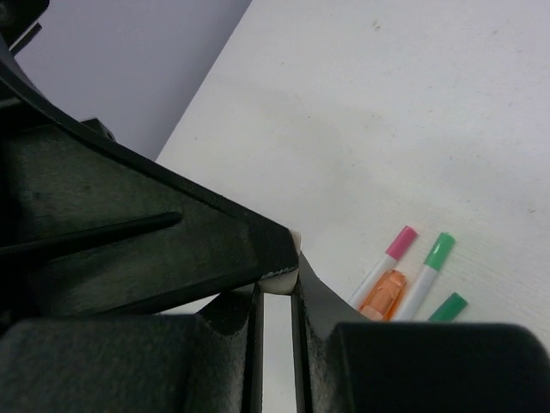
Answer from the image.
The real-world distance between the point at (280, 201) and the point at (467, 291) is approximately 21.4 centimeters.
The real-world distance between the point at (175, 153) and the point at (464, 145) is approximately 44.7 centimeters.
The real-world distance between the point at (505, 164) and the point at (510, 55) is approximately 10.7 centimeters.
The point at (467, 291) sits 25.4 centimeters from the camera.
